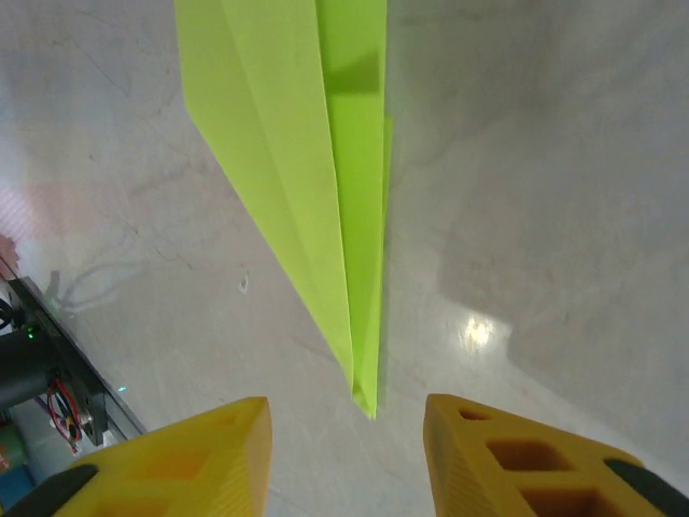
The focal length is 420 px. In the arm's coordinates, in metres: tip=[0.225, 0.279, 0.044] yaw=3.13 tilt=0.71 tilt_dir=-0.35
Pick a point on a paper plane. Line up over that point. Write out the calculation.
Paper plane: pixel (312, 162)
Where the gripper would land: (424, 361)
Gap right in the image ~ -0.036 m
Gap up in the image ~ 0.055 m
Image right, in the arm's axes = (cos(yaw), sin(yaw)) = (cos(3.13), sin(3.13)) = (-1.000, 0.012)
Image up, in the arm's axes = (-sin(yaw), cos(yaw)) = (-0.012, -1.000)
Move = gap right * image right + gap up * image up = -0.036 * (-1.000, 0.012) + 0.055 * (-0.012, -1.000) = (0.035, -0.055) m
New position = tip + move = (0.225, 0.279) + (0.035, -0.055) = (0.260, 0.224) m
Distance to move = sqrt(0.035**2 + (-0.055)**2) = 0.065 m
Lined up before the move (within 0.02 m)? 0.065 >= 0.02, so no
